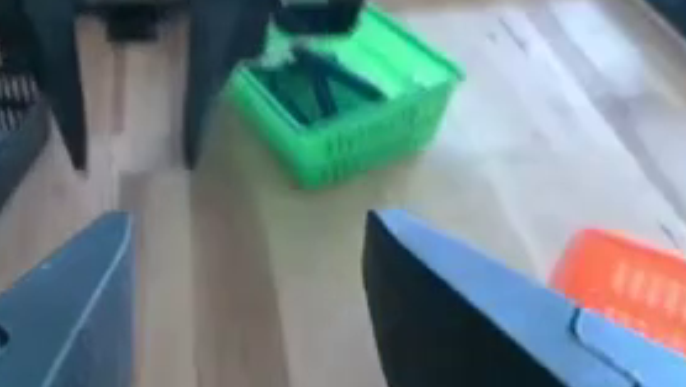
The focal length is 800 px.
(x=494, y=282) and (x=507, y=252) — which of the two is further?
(x=507, y=252)

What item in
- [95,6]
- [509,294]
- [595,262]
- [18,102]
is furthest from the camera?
[18,102]

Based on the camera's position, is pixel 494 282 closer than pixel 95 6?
Yes

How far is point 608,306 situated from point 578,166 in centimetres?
13.3

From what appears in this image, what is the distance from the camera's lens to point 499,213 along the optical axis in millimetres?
475

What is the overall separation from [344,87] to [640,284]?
224 millimetres

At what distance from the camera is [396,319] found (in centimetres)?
9.7

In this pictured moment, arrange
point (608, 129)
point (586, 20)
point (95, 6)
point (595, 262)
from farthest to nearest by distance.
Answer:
point (586, 20)
point (608, 129)
point (595, 262)
point (95, 6)

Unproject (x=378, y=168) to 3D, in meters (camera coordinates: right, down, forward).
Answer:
(0.020, -0.016, 0.501)

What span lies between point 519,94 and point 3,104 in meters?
0.34

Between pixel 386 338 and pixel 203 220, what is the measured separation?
0.37 meters

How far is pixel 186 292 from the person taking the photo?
42.1 centimetres

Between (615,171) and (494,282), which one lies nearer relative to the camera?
(494,282)

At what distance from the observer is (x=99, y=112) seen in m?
0.54

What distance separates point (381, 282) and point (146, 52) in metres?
0.54

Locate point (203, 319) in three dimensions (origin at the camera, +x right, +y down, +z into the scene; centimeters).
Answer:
(-7.2, 6.4, 40.9)

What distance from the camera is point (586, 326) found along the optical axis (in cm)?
7.8

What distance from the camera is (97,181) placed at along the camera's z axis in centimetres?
48.6

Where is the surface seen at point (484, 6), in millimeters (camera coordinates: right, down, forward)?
(110, -150, 653)

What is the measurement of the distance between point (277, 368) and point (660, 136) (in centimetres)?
28.9

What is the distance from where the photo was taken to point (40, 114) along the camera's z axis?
47.9cm

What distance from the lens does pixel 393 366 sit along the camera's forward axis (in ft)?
0.33

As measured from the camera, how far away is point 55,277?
0.08 meters
